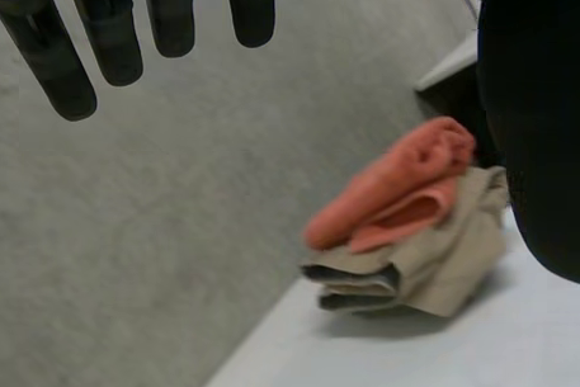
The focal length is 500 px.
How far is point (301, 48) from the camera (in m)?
1.339
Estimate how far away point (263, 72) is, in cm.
119.4
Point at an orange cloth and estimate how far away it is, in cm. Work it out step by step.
Pixel: (371, 211)
Edge pixels: (343, 242), (472, 136)
Span in pixels = √((472 - 343)² + (242 - 136)²) = 167 px
Actual span ≈ 21.7 cm
Depth = focal length × actual span / span in pixels = 500 × 21.7 / 167 = 65.0 cm
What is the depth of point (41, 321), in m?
0.689
